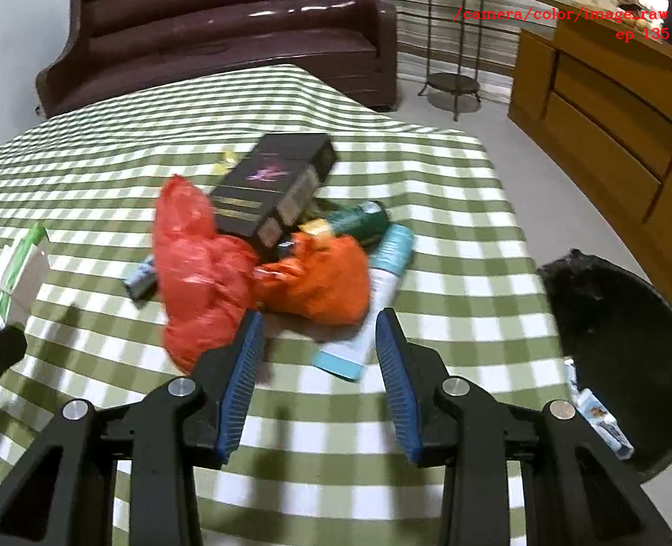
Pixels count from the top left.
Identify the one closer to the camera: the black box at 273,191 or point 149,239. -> The black box at 273,191.
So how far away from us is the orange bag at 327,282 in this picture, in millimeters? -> 160 mm.
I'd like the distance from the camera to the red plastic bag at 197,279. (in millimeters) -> 137 mm.
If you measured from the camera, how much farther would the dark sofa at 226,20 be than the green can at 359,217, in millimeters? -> 1295 mm.
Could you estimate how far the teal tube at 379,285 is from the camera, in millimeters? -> 178 mm.
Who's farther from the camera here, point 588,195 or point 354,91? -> Point 354,91.
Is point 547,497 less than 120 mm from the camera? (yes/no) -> Yes.
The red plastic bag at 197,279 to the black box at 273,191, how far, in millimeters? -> 69 mm.
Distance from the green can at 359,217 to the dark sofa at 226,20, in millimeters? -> 1905 mm.
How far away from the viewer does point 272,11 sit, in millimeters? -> 1506 mm.
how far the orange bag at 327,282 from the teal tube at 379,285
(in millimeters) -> 32 mm.
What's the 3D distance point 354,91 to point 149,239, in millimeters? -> 1533 mm.
